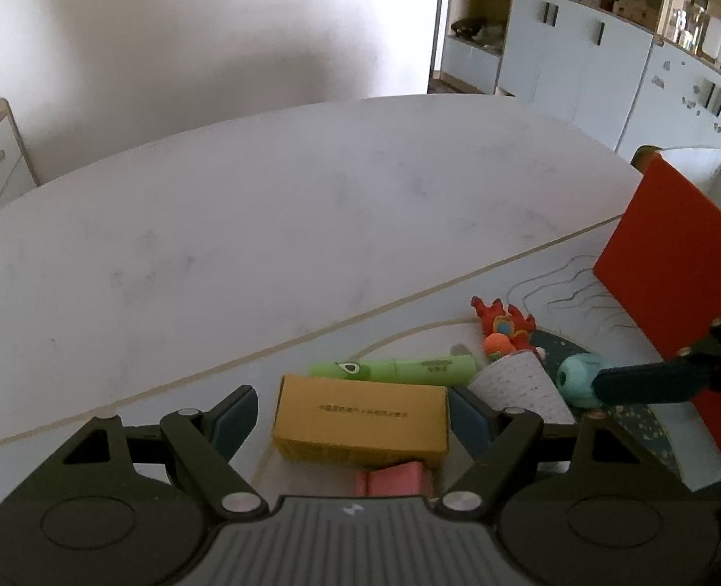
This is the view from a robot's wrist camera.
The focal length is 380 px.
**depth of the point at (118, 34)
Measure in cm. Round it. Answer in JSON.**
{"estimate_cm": 59}

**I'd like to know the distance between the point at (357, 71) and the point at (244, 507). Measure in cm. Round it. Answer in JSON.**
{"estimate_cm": 114}

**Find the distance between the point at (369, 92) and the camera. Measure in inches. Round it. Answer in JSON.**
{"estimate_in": 41}

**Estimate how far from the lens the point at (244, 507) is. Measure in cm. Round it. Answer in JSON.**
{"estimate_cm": 6}

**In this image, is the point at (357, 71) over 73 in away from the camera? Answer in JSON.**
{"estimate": false}

